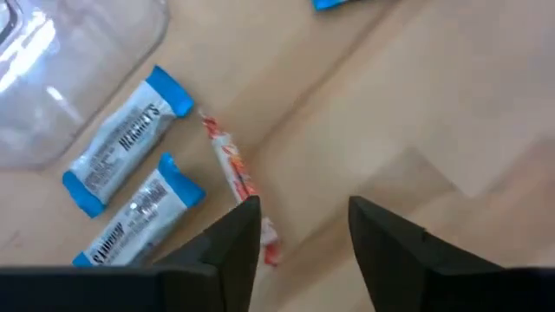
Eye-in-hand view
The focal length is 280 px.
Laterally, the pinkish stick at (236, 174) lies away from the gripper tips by 0.034 metres left.
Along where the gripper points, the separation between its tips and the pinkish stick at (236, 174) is 0.047 metres.
